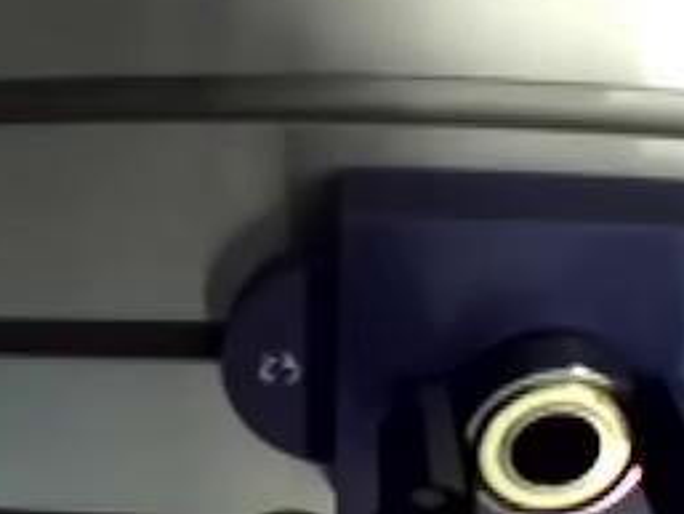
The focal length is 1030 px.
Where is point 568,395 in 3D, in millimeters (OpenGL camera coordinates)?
(38, -23, -169)

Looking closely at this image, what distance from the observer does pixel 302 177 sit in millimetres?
189

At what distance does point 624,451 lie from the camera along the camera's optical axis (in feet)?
0.564

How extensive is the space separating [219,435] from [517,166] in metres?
0.084

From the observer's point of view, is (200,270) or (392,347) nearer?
(392,347)

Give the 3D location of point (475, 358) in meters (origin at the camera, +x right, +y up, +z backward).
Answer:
(0.023, -0.018, -0.178)

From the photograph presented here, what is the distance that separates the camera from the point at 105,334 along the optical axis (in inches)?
8.28

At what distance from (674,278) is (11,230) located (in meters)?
0.125

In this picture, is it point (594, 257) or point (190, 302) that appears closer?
point (594, 257)

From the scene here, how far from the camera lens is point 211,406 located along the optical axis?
8.26 inches

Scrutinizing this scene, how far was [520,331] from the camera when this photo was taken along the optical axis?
6.93 inches

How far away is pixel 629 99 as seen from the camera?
18.8 cm

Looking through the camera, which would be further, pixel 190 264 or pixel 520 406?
pixel 190 264

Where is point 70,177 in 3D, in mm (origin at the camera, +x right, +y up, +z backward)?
(-51, 15, -189)

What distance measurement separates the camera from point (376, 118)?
7.36 inches

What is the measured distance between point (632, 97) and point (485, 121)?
2.9 cm

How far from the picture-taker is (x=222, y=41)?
0.583 ft

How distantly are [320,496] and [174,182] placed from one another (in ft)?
0.255

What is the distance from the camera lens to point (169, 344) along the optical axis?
0.685 feet

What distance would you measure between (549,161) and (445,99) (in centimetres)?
2.2

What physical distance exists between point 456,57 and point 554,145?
0.083 ft
